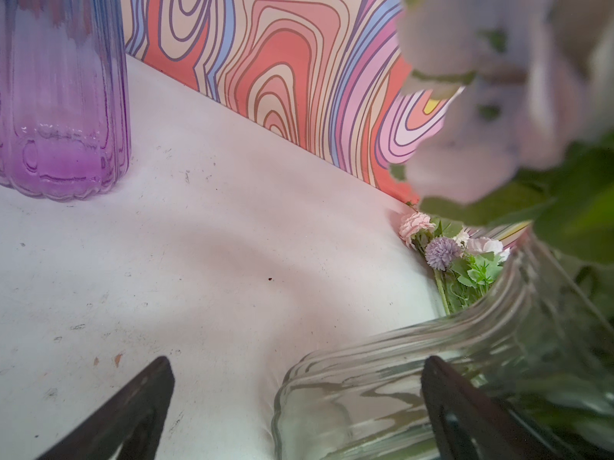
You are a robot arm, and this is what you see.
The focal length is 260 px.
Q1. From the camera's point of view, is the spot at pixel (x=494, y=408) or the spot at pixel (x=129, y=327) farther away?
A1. spot at pixel (x=129, y=327)

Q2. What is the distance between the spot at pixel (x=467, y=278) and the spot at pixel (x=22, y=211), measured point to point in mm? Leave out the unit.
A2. 530

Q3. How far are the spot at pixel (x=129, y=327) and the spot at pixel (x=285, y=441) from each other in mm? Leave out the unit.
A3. 145

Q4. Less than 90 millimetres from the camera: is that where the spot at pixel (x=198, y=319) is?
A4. no

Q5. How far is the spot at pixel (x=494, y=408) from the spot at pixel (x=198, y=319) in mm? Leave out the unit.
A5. 212

